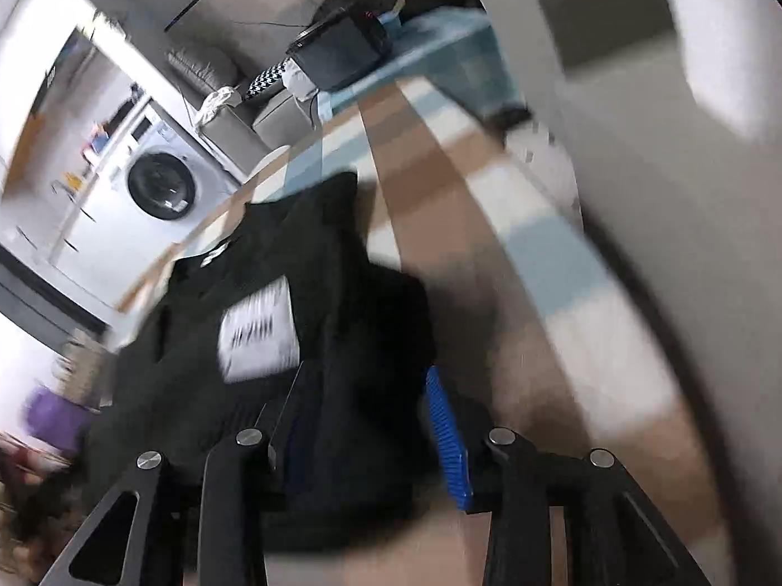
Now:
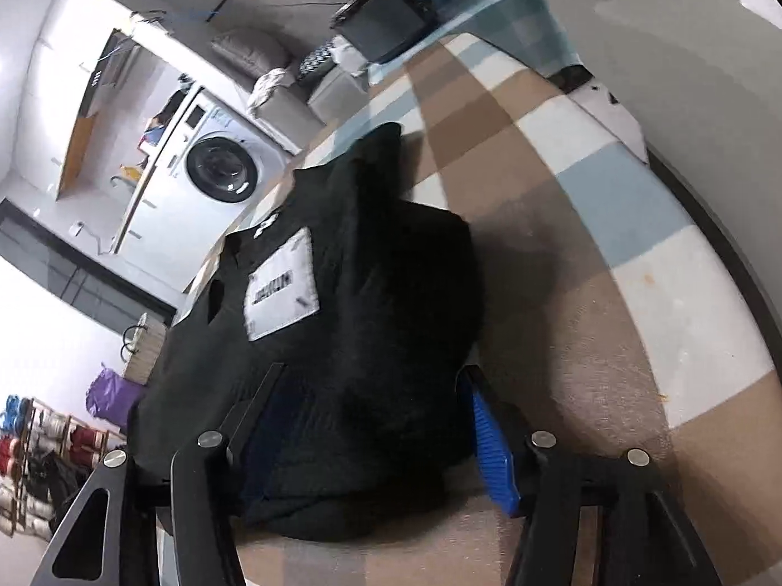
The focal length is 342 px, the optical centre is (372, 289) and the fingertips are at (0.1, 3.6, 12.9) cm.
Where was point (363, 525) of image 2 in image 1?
[342, 536]
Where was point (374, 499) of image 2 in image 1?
[351, 513]
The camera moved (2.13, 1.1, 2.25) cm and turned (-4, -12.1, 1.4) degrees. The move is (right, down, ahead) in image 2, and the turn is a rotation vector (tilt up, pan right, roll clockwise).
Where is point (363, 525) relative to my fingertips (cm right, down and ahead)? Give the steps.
In image 1: (342, 536)
Lens distortion: large, but it has little effect on this depth
Corrected for the turn = (342, 536) rotated by (4, 12.1, -1.4) degrees = (420, 502)
Shift in x = 420 - 363 = 57 px
Pixels from centre = 420 - 372 = 48 px
Depth = (focal length * move right - pixels from centre * move ahead) / shift = (342 * 2.13 - 48 * 2.25) / 57 = (728.46 - 108) / 57 = 620.46 / 57 = 10.9 cm
Right of the camera ~ -0.3 cm
Down from the camera ~ 9.1 cm
From the fingertips = (right, down, depth) - fingertips = (-0.3, 9.1, 10.9) - (0.1, 3.6, 12.9) = (-0.4, 5.5, -2.0) cm
Between the fingers? no
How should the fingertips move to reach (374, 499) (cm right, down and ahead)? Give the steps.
In image 1: (351, 513)
Lens distortion: large, but it has little effect on this depth
Corrected for the turn = (351, 513) rotated by (4, 12.1, -1.4) degrees = (428, 482)
Shift in x = 428 - 374 = 54 px
Pixels from centre = 428 - 372 = 56 px
Depth = (focal length * move right - pixels from centre * move ahead) / shift = (342 * 2.13 - 56 * 2.25) / 54 = (728.46 - 126) / 54 = 602.46 / 54 = 11.2 cm
Right of the camera ~ 0.1 cm
Down from the camera ~ 8.0 cm
From the fingertips = (right, down, depth) - fingertips = (0.1, 8.0, 11.2) - (0.1, 3.6, 12.9) = (0.0, 4.4, -1.7) cm
Between the fingers? no
